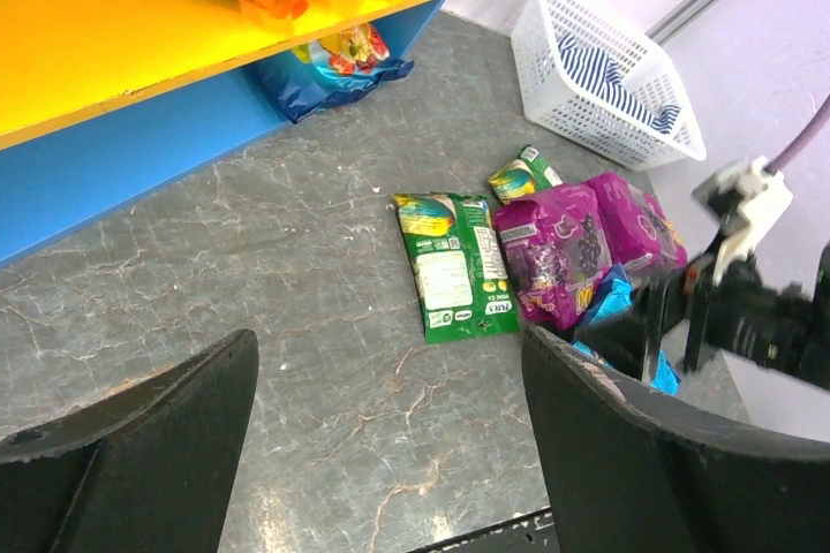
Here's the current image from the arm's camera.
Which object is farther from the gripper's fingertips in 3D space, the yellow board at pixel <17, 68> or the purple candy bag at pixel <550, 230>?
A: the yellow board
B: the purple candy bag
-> B: the purple candy bag
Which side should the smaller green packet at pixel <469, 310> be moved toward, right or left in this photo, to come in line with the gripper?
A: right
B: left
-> B: left
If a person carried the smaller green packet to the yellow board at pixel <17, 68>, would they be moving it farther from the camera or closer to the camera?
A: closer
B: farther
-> A: closer
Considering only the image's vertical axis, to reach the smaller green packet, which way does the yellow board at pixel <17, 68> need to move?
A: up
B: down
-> B: down
